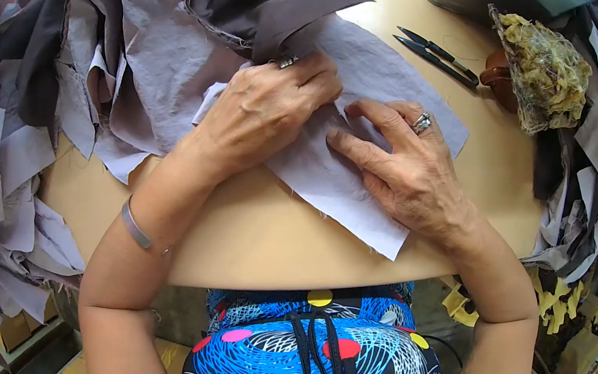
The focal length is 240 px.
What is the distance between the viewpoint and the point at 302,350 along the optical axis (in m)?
0.149

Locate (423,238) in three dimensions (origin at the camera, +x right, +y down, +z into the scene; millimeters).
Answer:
(118, 46, 201)

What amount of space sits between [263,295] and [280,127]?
0.188 meters

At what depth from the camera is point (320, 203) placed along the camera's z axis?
19.0 cm

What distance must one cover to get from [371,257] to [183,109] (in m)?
0.214

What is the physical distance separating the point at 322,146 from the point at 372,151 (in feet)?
0.152

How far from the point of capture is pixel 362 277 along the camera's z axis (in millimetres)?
206

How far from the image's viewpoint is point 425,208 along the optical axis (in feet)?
0.512

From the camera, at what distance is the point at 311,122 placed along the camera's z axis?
7.59 inches

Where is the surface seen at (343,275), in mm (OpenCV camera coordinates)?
(41, 80, 205)

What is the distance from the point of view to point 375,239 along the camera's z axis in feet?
0.588

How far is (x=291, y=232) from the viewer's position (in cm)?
20.1

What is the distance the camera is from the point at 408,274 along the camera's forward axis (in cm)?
20.5

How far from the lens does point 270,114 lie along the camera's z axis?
0.142 meters

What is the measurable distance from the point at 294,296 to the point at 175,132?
0.203m

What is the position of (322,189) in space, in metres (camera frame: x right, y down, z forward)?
(0.019, 0.002, 0.197)

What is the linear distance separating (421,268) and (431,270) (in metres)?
0.013

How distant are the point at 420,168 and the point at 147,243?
0.674ft
